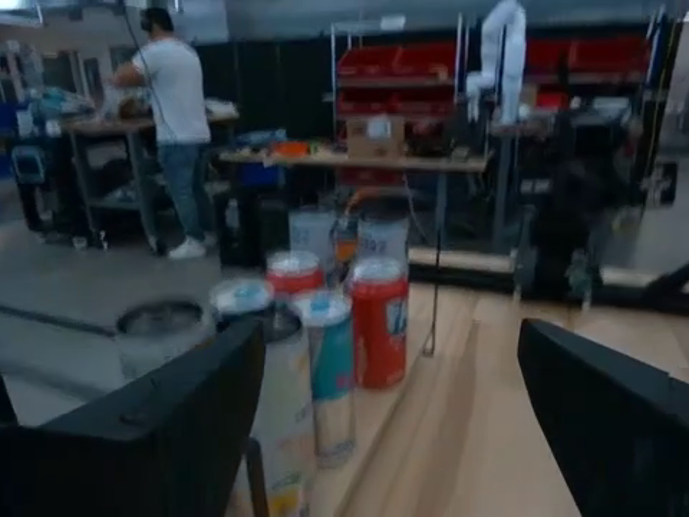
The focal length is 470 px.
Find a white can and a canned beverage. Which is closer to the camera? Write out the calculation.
White can: at (313, 223), depth ≈ 53.9 cm
Canned beverage: at (322, 306), depth ≈ 35.5 cm
Compare the depths: 35.5 < 53.9
Closer to the camera: canned beverage
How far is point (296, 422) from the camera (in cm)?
28.8
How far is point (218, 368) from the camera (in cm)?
7.7
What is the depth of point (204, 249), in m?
3.406
